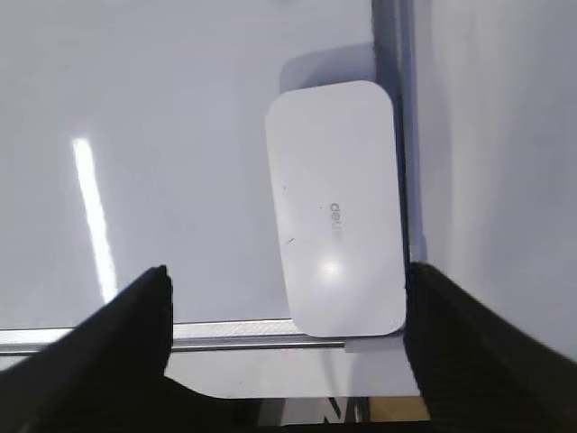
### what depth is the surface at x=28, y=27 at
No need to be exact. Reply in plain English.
The distance from the camera to the surface at x=28, y=27 is 25 centimeters.

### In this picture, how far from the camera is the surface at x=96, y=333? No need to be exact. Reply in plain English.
The z-distance from the camera to the surface at x=96, y=333 is 8 centimeters.

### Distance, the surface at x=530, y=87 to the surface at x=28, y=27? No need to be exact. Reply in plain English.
From the surface at x=530, y=87 to the surface at x=28, y=27 it is 28 centimeters.

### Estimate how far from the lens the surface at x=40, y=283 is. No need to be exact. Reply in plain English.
The camera sees the surface at x=40, y=283 at a depth of 29 centimeters.

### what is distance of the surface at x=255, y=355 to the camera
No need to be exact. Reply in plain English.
The distance from the camera to the surface at x=255, y=355 comes out to 29 centimeters.

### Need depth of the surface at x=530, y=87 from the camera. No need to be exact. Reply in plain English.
Relative to the camera, the surface at x=530, y=87 sits at a depth of 23 centimeters.

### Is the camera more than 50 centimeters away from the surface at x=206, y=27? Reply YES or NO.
NO.

